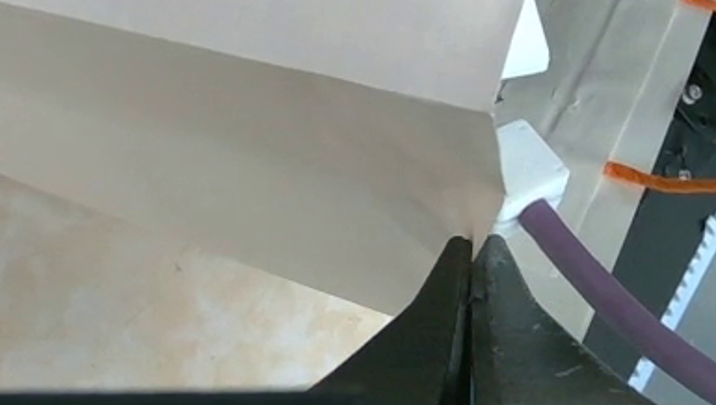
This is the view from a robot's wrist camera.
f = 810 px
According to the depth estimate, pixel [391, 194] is 14 cm from the camera.
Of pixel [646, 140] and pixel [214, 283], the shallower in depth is pixel [646, 140].
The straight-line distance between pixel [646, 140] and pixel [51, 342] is 24 cm.
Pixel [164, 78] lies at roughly 14 cm from the camera.
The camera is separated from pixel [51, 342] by 33 cm.
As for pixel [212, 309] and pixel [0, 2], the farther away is pixel [212, 309].
